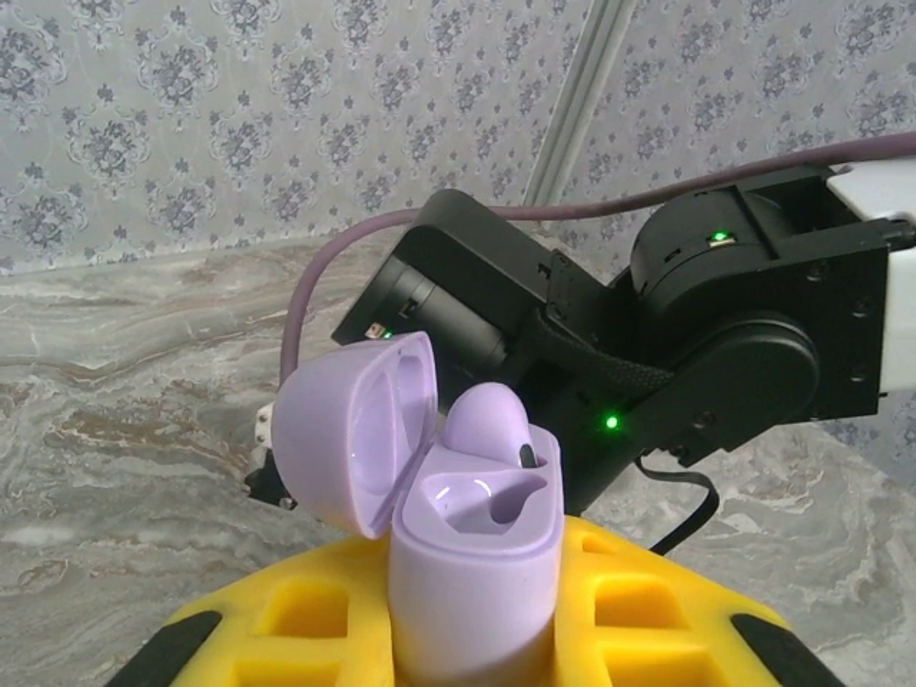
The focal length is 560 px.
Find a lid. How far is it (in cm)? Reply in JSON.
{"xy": [344, 430], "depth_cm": 6.0}
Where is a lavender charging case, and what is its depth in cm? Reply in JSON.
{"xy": [473, 566], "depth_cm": 5.8}
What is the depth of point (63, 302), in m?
0.464
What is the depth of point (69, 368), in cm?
41.3
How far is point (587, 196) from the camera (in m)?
0.871
